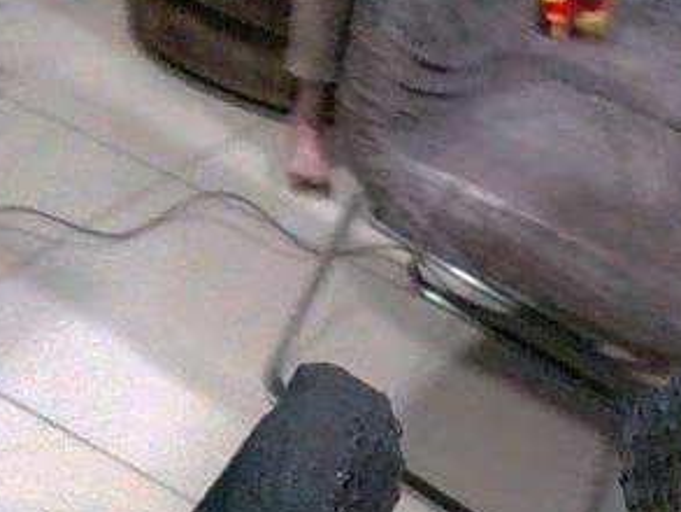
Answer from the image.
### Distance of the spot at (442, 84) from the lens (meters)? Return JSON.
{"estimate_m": 1.026}

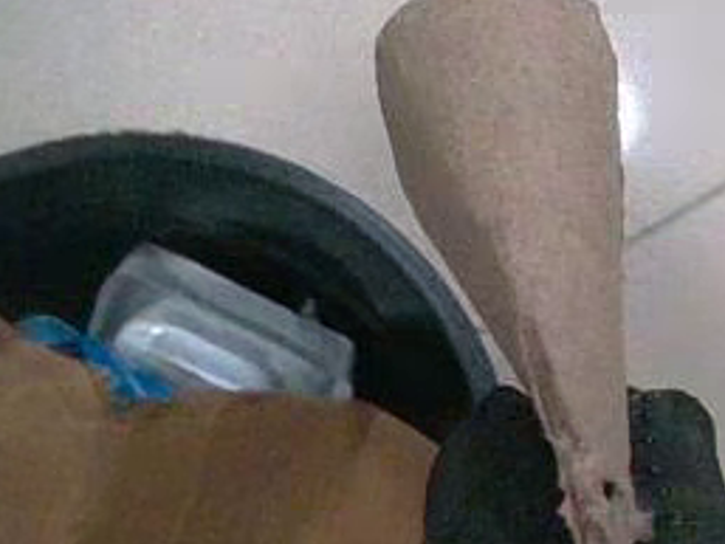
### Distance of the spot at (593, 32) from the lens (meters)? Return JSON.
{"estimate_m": 0.124}

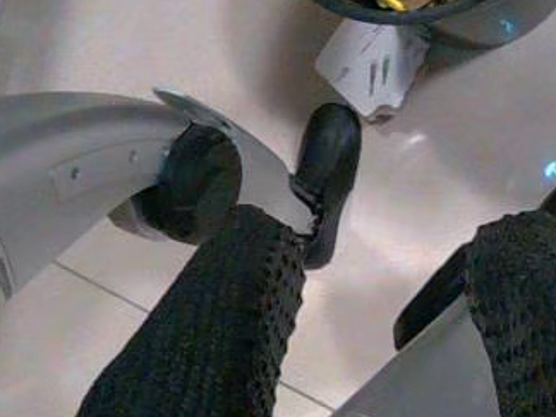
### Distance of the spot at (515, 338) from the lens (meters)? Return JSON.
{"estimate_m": 0.084}

